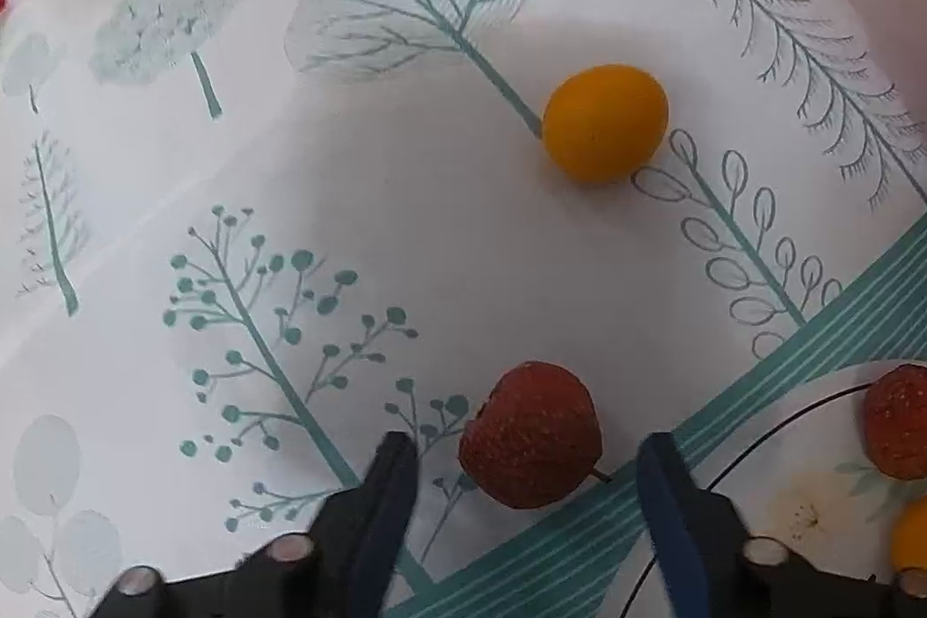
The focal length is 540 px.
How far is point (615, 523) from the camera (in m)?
0.13
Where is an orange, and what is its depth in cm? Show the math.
Location: (603, 120)
Edge pixels: (564, 80), (646, 162)
Span in pixels = √((646 − 564)² + (162 − 80)²) = 116 px
True span ≈ 3.0 cm
Distance from the camera = focal length × true span ÷ span in pixels = 540 × 3.0 ÷ 116 = 14.0 cm
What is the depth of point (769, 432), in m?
0.14
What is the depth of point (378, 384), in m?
0.14
